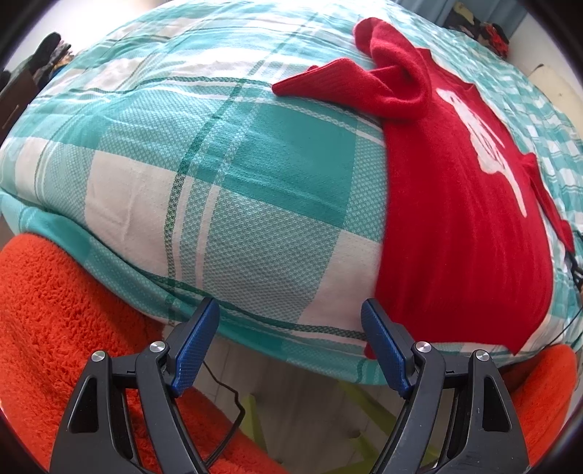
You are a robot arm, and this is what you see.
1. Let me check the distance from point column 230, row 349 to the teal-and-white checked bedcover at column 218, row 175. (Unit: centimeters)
Somewhere around 54.2 centimeters.
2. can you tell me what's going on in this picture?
a gripper with blue-padded fingers is facing a red garment with a white design, laid out on a teal and white checked cloth, with fuzzy orange-red material at the sides.
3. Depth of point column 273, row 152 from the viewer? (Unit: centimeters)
11.9 centimeters or so.
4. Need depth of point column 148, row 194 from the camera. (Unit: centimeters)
That's 10.7 centimeters.
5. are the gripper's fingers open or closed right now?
open, with nothing held
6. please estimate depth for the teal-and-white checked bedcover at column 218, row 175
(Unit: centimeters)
11.1 centimeters or so.
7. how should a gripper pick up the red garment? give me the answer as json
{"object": "red garment", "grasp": "pinch a fold or an edge of the fabric", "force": "gentle but firm", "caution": "lift slowly so it doesn't drag the checked cloth underneath"}
